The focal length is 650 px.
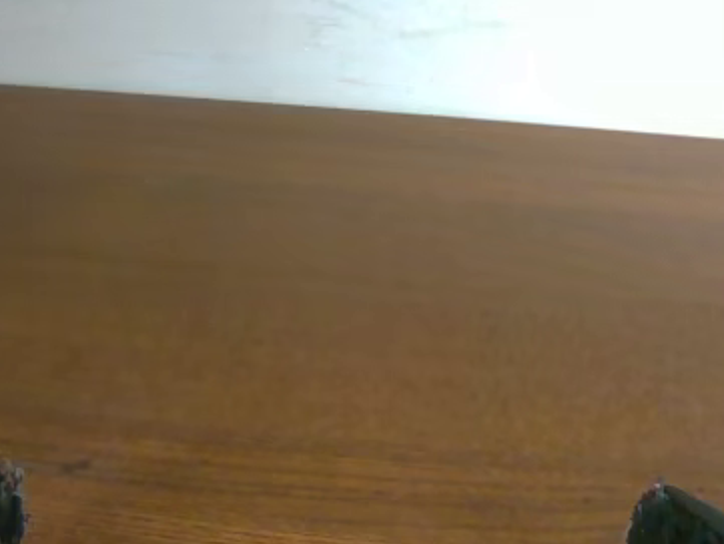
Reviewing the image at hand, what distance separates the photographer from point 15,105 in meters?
0.57

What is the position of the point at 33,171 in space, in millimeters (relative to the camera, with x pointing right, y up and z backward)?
(-242, 74, -470)

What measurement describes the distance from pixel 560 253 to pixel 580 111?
0.22 meters

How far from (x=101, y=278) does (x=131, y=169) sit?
0.450 ft

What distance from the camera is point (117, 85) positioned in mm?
605

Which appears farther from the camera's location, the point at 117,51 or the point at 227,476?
the point at 117,51

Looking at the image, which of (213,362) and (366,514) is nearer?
(366,514)

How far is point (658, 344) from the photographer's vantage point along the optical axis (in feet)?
1.17

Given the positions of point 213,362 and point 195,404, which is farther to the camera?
point 213,362

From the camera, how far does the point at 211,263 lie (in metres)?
0.39

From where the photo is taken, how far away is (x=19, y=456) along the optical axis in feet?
0.88

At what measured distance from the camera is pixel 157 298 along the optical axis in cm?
36.1

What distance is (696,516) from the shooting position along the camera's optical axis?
8.3 centimetres

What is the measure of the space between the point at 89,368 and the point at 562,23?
1.500ft

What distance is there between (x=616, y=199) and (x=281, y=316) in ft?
0.90

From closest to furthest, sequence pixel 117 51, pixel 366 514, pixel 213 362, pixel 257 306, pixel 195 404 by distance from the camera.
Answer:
1. pixel 366 514
2. pixel 195 404
3. pixel 213 362
4. pixel 257 306
5. pixel 117 51

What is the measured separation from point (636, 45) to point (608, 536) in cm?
43.7

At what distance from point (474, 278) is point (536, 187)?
0.14m

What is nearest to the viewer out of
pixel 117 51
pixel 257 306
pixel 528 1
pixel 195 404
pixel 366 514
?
pixel 366 514

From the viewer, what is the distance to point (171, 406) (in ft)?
0.98

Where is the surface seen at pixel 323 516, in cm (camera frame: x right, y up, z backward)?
(-1.5, -9.7, -25.6)

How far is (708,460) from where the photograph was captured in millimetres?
292

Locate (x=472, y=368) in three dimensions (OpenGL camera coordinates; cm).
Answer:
(5.5, -4.9, -33.0)
